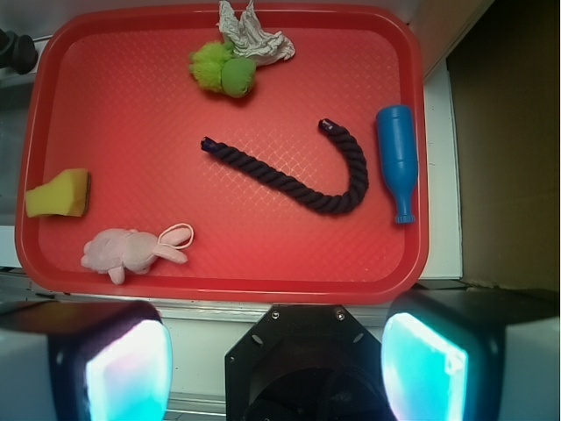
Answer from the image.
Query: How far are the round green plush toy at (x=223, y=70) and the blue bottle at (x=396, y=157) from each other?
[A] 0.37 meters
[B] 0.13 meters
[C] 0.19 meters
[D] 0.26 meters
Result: C
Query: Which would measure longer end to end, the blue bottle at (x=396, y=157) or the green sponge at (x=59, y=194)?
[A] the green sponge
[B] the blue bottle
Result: B
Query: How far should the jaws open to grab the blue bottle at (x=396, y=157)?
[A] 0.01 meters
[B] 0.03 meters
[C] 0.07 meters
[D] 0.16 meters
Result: B
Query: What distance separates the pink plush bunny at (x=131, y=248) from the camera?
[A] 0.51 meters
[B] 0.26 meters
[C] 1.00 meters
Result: B
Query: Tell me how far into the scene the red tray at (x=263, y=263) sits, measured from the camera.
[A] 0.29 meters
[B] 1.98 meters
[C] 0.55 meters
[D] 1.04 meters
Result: A
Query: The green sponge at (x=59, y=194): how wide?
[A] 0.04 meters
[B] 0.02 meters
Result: A
